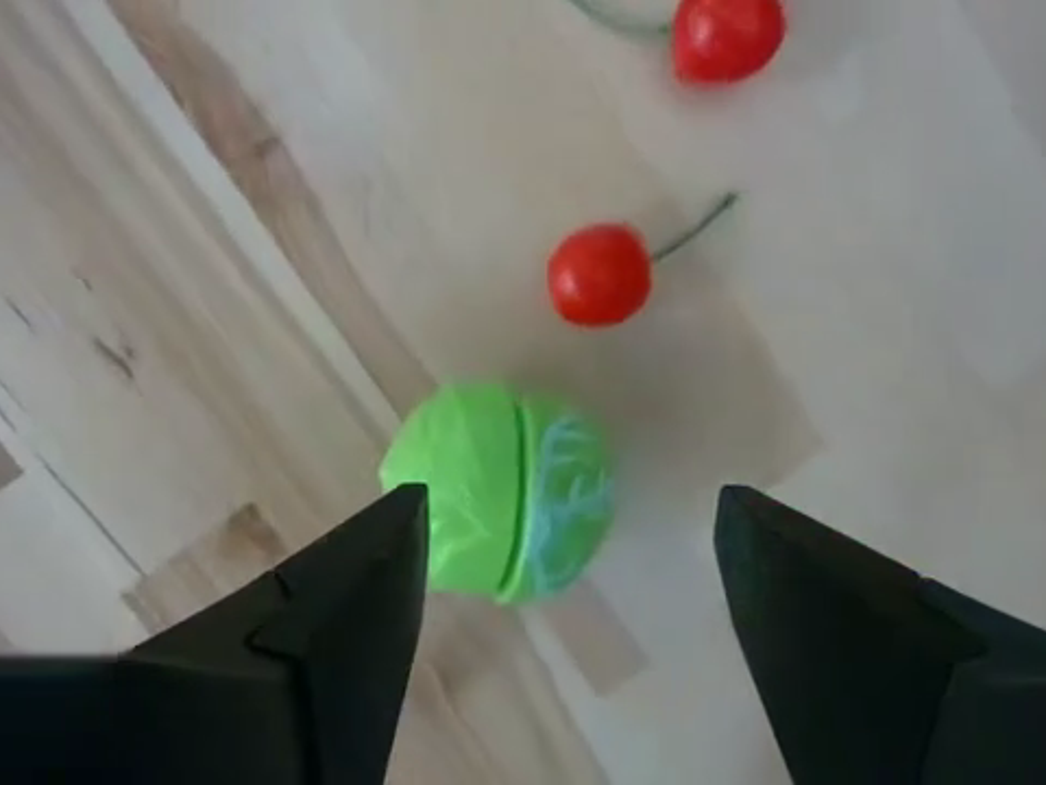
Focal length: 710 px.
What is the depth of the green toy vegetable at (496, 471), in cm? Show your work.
Physical span: about 4.7 cm
Edge pixels: (496, 384), (496, 602)
Span in the image = 602 - 384 = 218 px
Depth = focal length * physical span / span in the image = 710 * 4.7 / 218 = 15.3 cm
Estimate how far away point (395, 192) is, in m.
0.176
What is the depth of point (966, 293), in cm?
18.8
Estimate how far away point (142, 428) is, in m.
0.180
